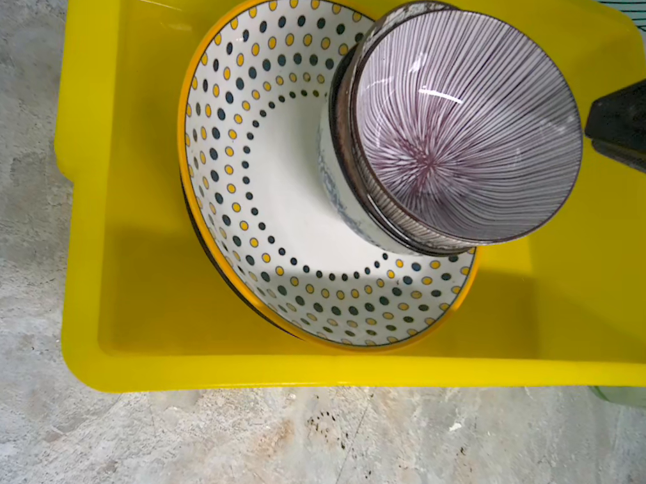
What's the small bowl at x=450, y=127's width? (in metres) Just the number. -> 0.127
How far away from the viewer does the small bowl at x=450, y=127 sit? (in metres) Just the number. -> 0.245
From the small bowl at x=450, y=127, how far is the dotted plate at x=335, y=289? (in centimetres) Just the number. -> 10.8
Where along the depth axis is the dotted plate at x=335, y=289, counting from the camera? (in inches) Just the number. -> 10.2
